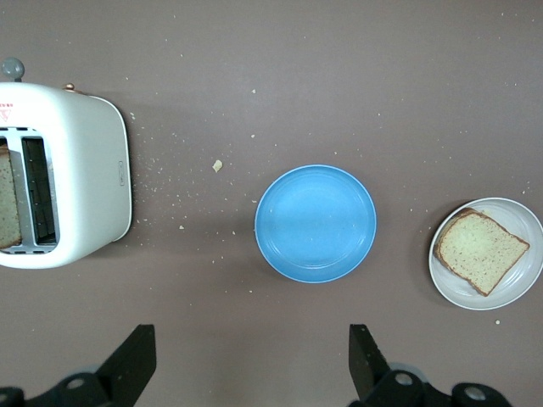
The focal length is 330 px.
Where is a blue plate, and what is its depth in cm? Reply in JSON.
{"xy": [316, 220], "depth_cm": 55.2}
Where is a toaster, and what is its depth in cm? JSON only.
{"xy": [63, 136], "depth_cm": 37.3}
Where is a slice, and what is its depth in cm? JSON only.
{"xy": [476, 248], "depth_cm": 54.8}
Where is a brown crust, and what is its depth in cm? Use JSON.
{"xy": [468, 211], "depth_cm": 54.1}
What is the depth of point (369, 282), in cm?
57.9
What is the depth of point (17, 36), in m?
0.50
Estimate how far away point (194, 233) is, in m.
0.56
